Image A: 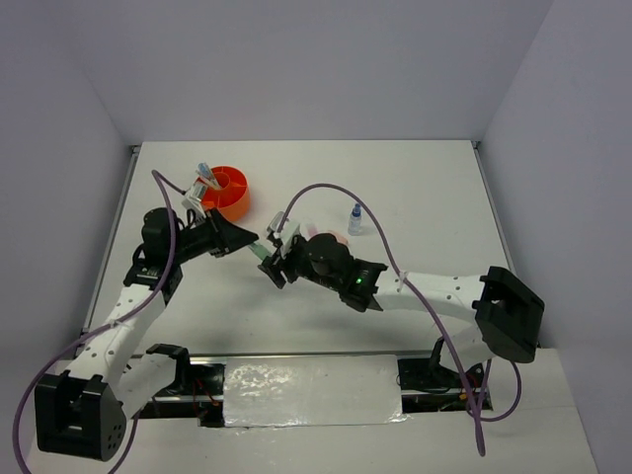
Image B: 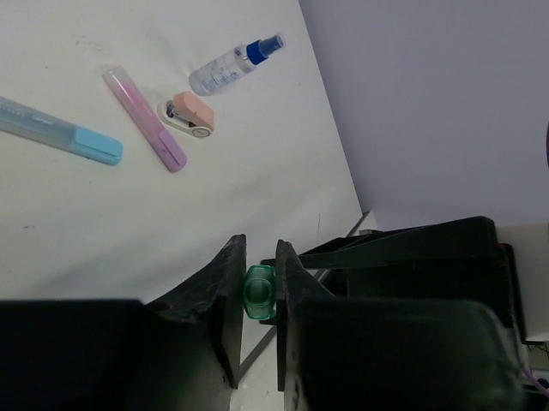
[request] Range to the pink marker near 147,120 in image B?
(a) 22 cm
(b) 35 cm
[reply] b
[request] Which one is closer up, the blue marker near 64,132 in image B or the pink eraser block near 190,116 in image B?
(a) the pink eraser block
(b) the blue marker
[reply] b
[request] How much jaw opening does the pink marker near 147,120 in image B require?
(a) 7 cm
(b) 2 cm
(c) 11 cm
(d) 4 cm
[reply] b
